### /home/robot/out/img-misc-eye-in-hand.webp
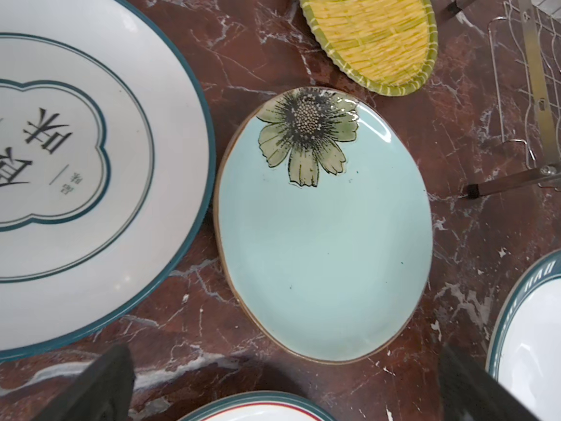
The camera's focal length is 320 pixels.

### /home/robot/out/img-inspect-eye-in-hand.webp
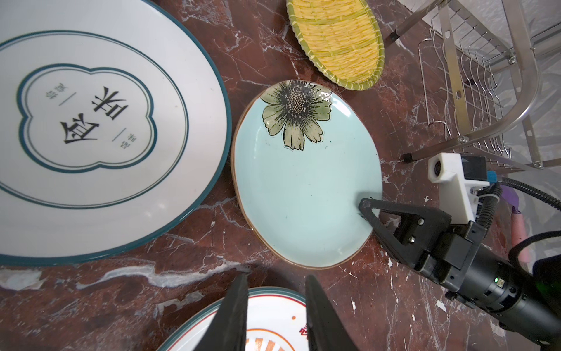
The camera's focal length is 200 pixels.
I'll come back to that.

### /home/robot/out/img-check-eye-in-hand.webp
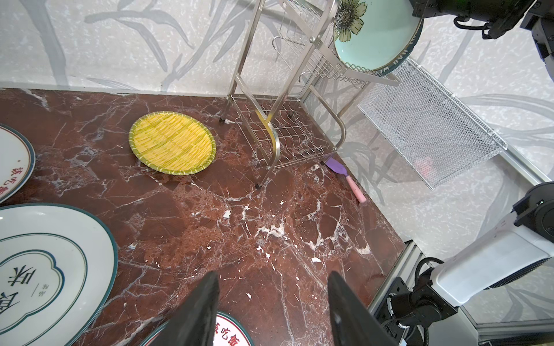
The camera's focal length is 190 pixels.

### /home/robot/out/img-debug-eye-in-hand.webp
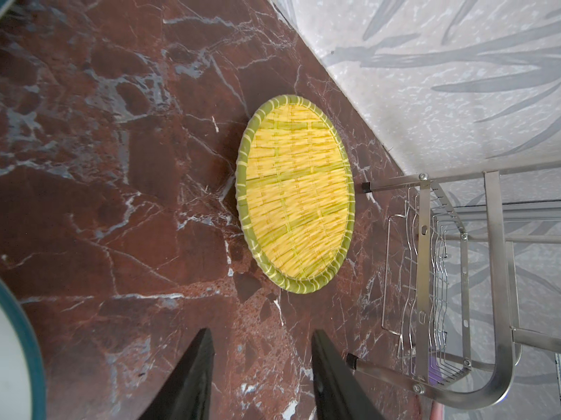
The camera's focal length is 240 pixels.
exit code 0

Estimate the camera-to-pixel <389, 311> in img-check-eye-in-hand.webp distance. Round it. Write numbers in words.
Forty-seven centimetres.
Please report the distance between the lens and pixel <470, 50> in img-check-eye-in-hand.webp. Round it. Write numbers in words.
Fifty-four centimetres.
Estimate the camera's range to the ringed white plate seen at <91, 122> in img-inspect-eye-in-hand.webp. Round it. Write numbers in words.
Fifteen centimetres.
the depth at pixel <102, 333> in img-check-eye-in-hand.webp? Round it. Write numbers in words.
Twenty-six centimetres.
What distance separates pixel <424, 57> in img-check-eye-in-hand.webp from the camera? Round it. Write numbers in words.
Sixty-two centimetres.
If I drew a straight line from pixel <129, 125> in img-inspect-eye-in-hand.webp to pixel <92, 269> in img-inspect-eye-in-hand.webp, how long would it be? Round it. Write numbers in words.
Eleven centimetres.
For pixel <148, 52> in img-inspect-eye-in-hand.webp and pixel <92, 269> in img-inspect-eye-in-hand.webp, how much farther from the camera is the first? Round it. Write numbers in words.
Three centimetres.
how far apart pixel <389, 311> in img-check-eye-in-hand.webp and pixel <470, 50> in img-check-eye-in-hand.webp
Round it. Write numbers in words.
Seventy centimetres.
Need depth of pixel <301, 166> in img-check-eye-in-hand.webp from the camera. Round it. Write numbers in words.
Sixty-six centimetres.
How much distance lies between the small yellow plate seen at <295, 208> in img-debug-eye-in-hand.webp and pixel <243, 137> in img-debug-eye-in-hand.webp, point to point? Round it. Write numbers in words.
Nine centimetres.
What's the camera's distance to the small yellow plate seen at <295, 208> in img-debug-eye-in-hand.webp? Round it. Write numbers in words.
Twenty-four centimetres.
